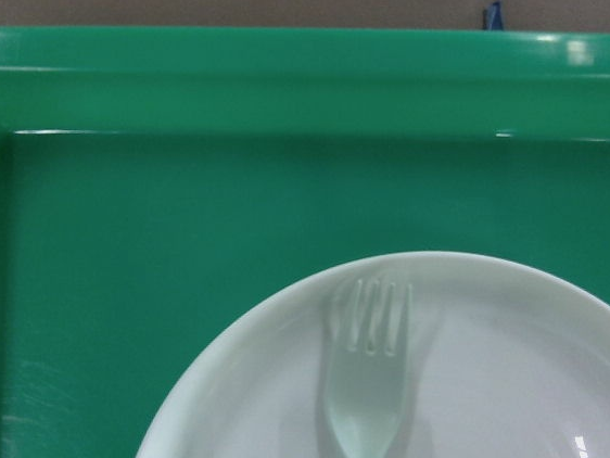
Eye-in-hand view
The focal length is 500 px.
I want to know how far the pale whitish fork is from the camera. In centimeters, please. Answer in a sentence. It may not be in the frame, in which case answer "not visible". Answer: I'd say 16.6 centimeters.
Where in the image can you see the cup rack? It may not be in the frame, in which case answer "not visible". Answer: not visible
